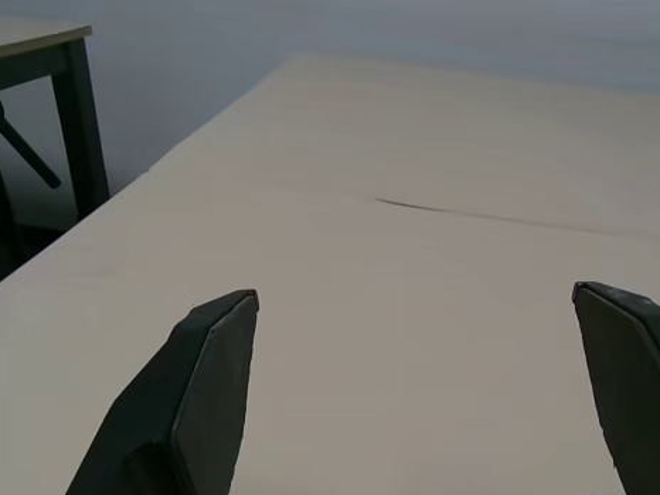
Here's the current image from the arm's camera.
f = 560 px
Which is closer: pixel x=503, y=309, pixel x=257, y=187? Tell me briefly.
That would be pixel x=503, y=309.
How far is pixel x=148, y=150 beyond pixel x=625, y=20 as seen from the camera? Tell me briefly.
It's 46.3 centimeters farther away.
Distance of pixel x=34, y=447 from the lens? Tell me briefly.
I'd estimate 22.1 centimeters.
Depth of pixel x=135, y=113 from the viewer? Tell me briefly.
That's 124.3 centimeters.
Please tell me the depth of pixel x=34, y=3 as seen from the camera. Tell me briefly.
It's about 117.5 centimeters away.
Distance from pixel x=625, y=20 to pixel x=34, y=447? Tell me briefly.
~91.4 centimeters
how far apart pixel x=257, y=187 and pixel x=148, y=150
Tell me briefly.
Roughly 90.4 centimeters.
